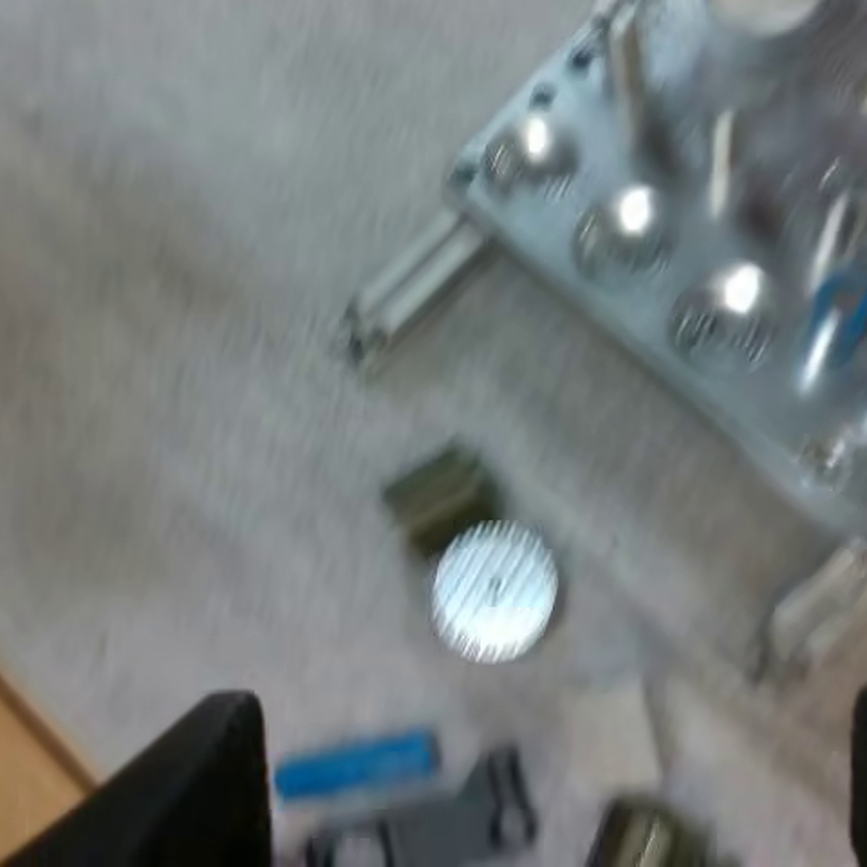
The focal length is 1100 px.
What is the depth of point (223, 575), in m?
0.480
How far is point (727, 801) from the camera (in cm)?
42.9
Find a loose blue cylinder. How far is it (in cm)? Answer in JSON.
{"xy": [356, 764], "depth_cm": 44.4}
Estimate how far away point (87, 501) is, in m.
0.497
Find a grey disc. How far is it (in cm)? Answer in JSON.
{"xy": [495, 589], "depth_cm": 43.2}
